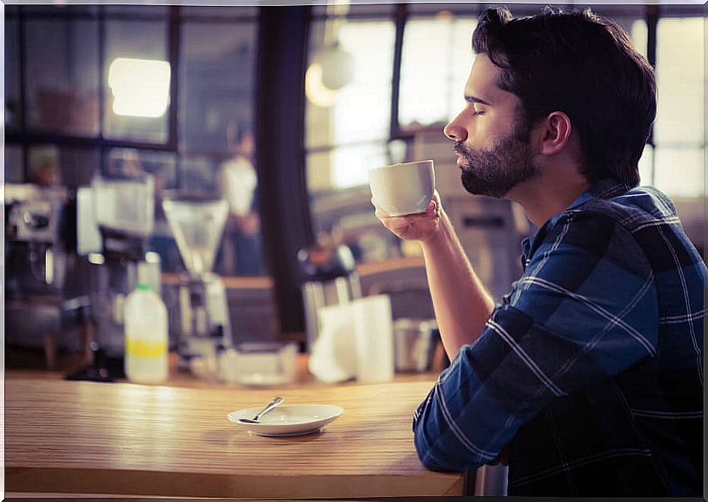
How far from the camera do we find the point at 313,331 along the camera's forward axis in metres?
2.35

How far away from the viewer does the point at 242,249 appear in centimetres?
409

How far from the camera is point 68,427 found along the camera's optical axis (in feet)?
3.33

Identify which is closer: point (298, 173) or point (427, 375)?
point (427, 375)

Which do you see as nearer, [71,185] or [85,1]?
[85,1]

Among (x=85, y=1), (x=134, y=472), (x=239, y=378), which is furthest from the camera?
(x=239, y=378)

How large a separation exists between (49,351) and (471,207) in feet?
4.38

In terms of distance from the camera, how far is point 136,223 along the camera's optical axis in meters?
2.45

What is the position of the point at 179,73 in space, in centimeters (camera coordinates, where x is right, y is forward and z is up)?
(-75, 351, 76)

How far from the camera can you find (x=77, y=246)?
244 cm

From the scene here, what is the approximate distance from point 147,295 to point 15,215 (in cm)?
55

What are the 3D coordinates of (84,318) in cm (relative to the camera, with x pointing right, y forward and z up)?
(-81, 248, -20)

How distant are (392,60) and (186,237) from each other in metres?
1.41

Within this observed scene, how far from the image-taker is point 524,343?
88 cm

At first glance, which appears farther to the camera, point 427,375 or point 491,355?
point 427,375

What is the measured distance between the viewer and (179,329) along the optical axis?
235 centimetres

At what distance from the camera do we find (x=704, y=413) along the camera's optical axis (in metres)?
0.96

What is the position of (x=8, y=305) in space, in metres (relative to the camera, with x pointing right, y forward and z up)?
(-1.01, 2.41, -0.16)

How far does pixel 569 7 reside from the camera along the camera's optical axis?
1125 mm

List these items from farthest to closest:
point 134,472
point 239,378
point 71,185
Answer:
1. point 71,185
2. point 239,378
3. point 134,472

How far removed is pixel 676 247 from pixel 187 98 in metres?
3.69

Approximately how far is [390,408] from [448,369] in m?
0.19

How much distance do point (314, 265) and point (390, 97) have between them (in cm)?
125
